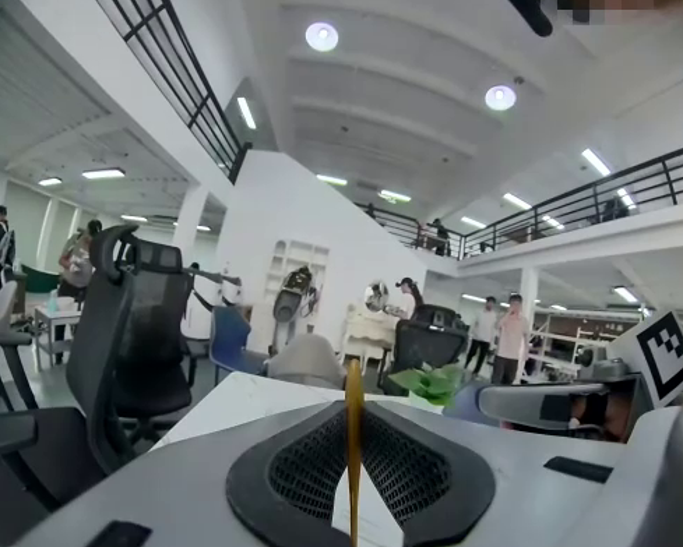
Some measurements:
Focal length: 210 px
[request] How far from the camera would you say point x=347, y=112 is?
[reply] Around 16.7 feet.
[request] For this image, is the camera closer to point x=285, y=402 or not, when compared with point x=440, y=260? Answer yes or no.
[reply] Yes.
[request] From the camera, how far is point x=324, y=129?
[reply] Around 18.9 feet.
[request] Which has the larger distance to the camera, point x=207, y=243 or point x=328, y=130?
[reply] Point x=328, y=130.
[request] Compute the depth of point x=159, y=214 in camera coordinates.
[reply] Around 14.9 feet.
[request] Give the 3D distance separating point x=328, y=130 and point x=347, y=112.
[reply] Around 2.9 feet.
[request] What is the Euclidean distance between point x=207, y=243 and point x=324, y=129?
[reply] Around 15.1 feet.
